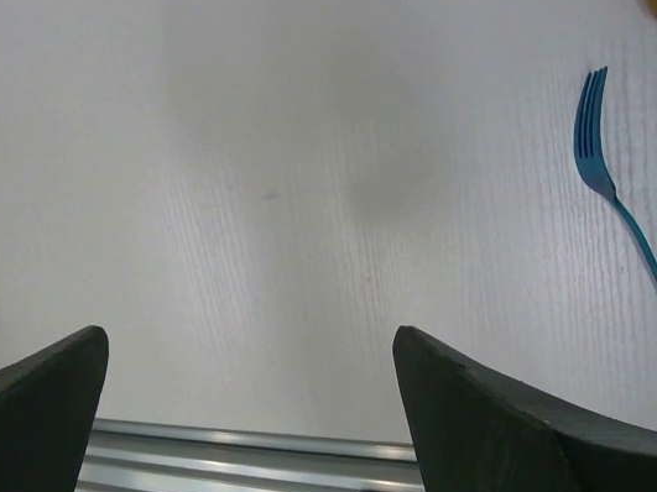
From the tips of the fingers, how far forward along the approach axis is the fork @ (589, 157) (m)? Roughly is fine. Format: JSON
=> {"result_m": 0.11}
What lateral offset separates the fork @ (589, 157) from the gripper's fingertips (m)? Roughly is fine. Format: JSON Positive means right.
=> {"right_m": 0.16}
